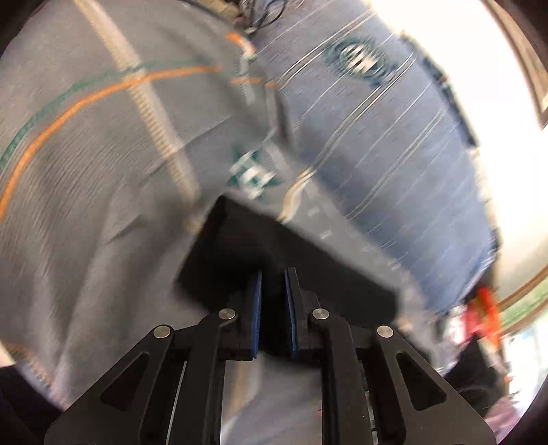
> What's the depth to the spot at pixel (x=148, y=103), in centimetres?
Approximately 10.7 centimetres.
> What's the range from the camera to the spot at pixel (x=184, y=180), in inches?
Looks like 6.1 inches.
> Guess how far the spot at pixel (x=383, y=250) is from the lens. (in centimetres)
Estimated at 53.4 centimetres.
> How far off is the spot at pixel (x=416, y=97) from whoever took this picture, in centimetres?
Approximately 35.5 centimetres.
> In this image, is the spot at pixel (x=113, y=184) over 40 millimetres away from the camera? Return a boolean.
True
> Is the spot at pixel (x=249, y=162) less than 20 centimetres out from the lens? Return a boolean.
False
